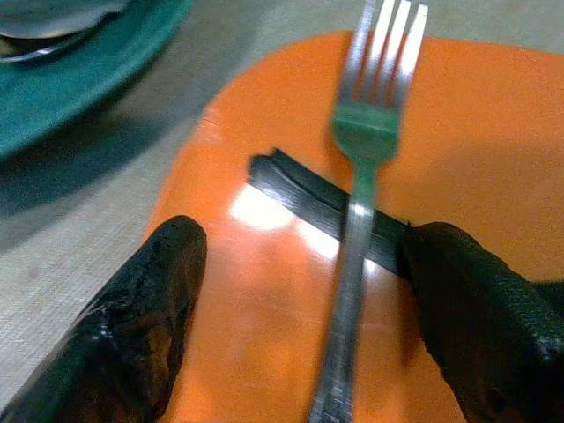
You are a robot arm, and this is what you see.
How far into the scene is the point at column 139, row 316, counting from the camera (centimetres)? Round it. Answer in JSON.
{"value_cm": 6}
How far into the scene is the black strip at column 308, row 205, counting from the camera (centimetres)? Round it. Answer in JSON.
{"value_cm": 11}
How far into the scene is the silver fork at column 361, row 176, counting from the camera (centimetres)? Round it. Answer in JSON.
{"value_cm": 11}
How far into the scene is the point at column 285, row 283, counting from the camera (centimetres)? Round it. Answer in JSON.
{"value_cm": 10}
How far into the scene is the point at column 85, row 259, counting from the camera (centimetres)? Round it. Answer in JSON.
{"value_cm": 10}
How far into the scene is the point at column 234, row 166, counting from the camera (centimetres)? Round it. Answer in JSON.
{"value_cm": 11}
